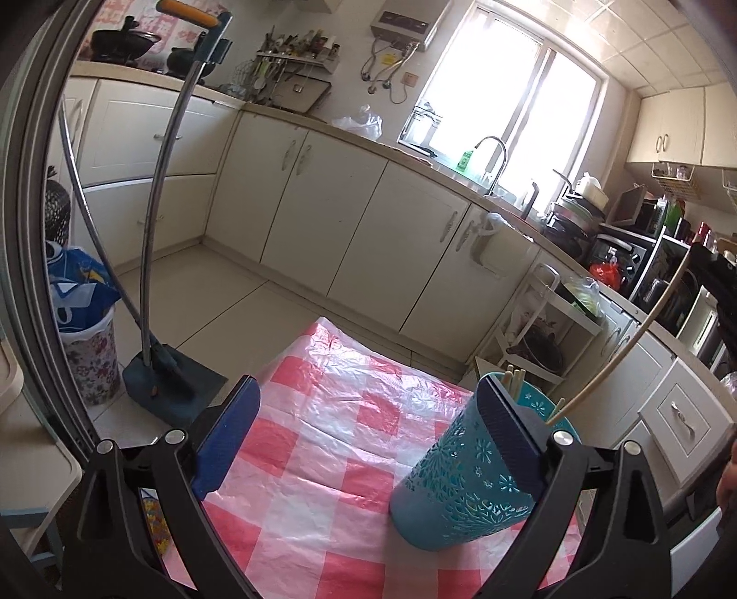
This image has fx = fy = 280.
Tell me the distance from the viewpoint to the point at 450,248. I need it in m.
1.115 m from the camera.
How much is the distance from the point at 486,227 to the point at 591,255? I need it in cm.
Roughly 92.5 cm.
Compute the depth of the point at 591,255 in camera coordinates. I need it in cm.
The camera is 128.8 cm from the point at 591,255.
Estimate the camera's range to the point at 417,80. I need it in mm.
1276 mm from the camera.
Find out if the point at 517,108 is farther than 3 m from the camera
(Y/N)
N
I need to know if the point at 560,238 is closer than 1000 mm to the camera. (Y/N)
N
